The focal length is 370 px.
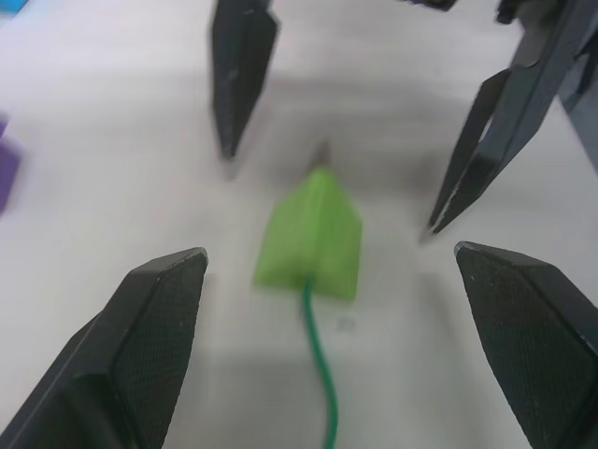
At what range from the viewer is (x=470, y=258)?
92 mm

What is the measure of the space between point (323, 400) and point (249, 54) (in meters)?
0.105

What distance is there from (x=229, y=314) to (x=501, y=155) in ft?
0.290

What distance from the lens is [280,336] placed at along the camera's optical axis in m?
0.105

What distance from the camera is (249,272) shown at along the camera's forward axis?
4.54 inches

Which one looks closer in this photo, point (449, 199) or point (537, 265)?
point (537, 265)

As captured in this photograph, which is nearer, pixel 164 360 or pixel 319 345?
pixel 164 360

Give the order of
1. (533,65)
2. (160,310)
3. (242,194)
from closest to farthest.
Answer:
1. (160,310)
2. (533,65)
3. (242,194)

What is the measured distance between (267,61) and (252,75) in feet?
0.040

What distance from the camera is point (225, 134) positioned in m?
0.121

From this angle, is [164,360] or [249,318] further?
[249,318]

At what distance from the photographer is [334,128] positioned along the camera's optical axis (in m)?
0.147

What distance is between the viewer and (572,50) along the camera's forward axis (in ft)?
0.307

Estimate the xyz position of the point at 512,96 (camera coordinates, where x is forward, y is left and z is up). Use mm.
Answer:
(96, -57, 34)

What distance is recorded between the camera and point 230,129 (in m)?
0.120

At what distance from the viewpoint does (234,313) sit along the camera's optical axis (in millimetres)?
108

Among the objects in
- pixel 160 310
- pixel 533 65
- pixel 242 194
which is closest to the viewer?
pixel 160 310

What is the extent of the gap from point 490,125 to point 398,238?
4.3 centimetres

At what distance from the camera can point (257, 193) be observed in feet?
0.432

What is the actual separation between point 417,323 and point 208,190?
0.269 ft

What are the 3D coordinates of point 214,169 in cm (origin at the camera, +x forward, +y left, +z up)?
(13.7, 3.1, 2.0)

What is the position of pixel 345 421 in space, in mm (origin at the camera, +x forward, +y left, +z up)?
(94, -12, -51)

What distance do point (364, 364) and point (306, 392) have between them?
0.018m
